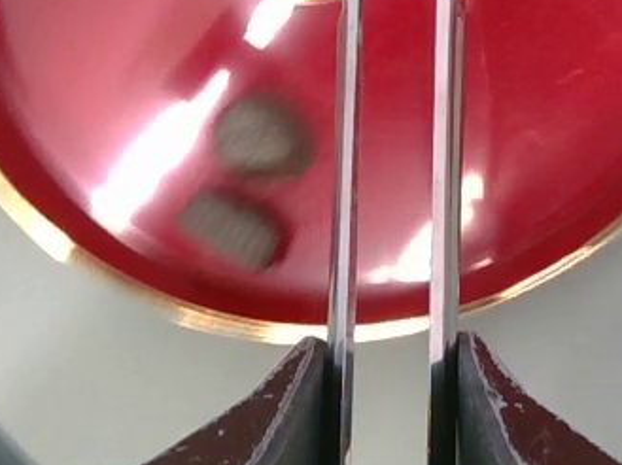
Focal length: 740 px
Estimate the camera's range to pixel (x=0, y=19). 29.8cm
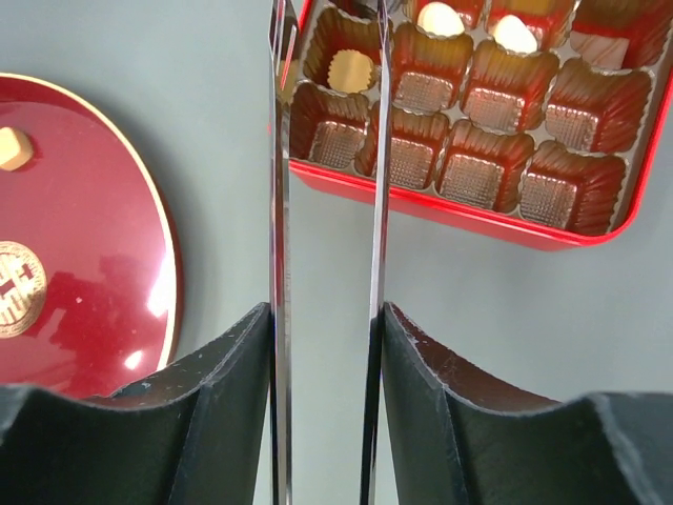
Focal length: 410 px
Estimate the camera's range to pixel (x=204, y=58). 28.7cm
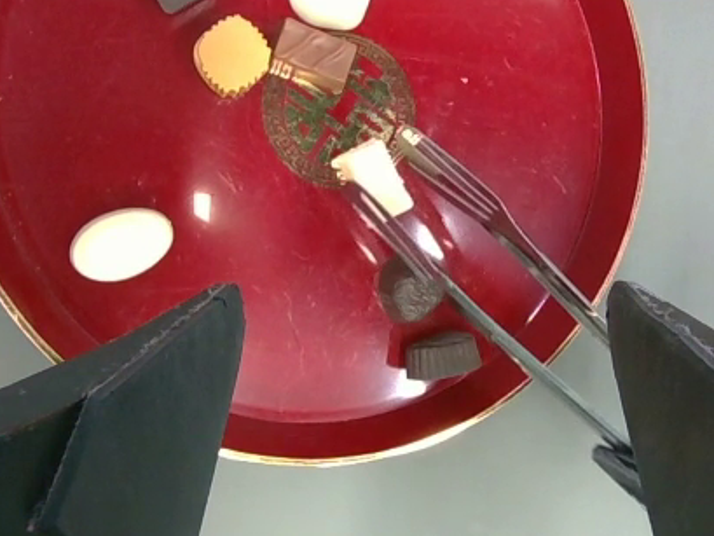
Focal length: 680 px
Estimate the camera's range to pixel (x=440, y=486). 34.0cm
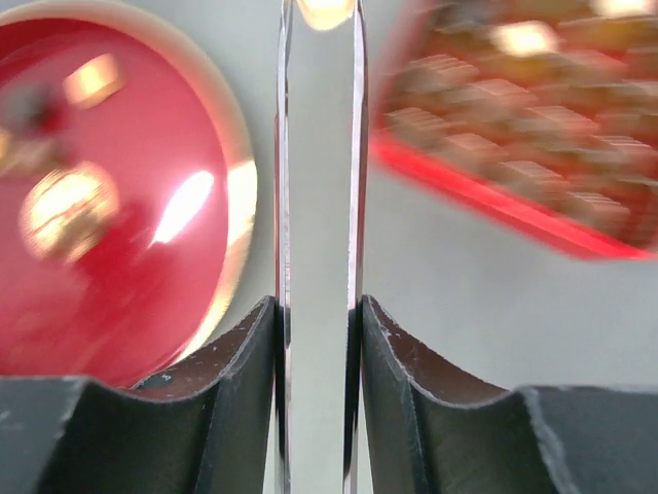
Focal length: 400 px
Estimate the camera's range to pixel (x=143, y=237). 30.5cm
